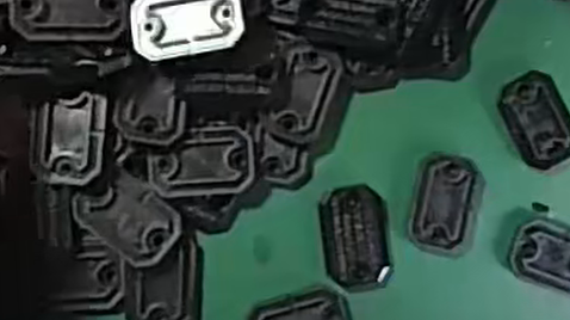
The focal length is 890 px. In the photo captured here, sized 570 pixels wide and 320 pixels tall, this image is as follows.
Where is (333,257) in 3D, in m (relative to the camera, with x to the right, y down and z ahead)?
(0.020, 0.041, 0.376)

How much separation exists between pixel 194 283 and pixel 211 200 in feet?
0.117

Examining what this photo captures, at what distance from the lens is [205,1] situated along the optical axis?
0.347 meters

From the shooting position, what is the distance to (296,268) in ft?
1.243

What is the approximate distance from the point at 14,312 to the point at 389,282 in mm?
152

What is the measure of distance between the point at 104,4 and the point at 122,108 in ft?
0.132

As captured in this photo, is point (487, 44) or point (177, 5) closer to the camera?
point (177, 5)

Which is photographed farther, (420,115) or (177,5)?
(420,115)

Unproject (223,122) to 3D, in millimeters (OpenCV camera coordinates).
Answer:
(-25, -15, 368)

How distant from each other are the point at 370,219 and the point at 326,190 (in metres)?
0.023

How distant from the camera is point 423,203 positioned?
379mm

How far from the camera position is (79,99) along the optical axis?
0.354 meters

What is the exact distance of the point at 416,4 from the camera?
364mm

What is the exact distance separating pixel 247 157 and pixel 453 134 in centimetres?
9.1

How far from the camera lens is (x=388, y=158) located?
0.384 m

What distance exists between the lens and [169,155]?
0.364 metres

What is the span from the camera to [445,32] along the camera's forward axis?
0.372 metres

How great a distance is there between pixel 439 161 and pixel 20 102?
0.172 metres

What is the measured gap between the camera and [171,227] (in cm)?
36.5

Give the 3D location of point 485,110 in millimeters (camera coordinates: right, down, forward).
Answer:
(88, -22, 383)
